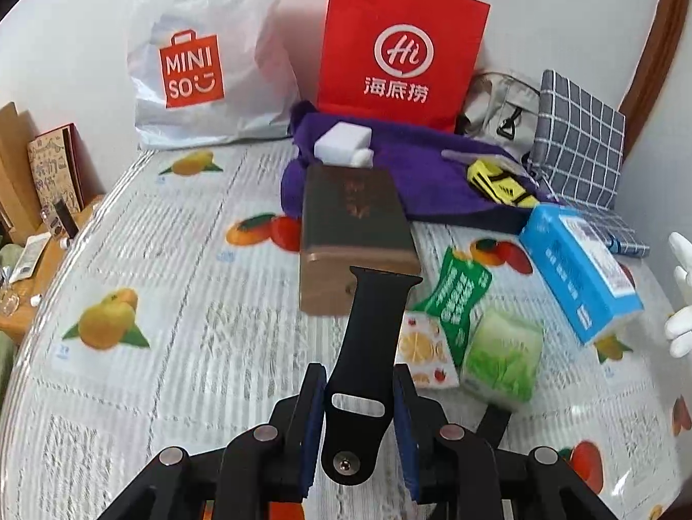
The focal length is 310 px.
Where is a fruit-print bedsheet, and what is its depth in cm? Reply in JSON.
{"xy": [183, 306], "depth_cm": 21.9}
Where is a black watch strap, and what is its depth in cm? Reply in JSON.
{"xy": [368, 342], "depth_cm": 12.0}
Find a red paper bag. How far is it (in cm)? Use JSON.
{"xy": [400, 48], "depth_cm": 33.9}
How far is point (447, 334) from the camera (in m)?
0.238
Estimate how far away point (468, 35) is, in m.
0.317
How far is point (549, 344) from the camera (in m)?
0.252
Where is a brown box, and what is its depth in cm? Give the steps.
Location: (354, 230)
Edge pixels: (300, 238), (413, 241)
Span in pixels = √((413 - 300)² + (241 - 238)²) = 113 px
Actual span ≈ 7.7 cm
Distance from the camera = focal length × actual span / span in pixels = 310 × 7.7 / 113 = 21.1 cm
